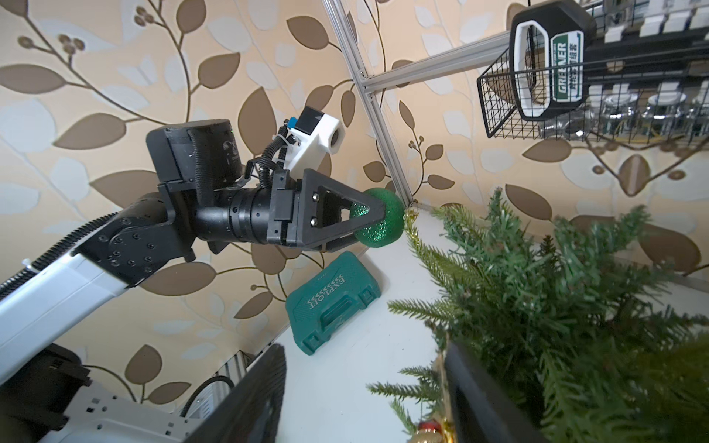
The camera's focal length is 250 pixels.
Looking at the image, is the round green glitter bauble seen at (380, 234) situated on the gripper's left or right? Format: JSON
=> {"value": "right"}
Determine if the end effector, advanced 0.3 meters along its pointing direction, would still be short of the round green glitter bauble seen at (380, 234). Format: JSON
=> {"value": false}
